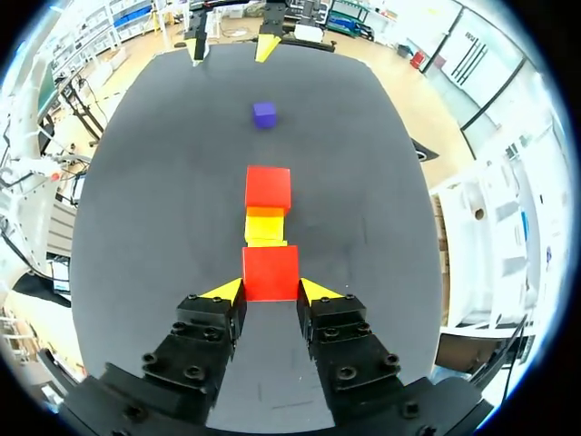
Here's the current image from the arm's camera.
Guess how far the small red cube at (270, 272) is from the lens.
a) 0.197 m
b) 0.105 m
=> b)
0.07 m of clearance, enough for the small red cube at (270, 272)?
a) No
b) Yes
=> b)
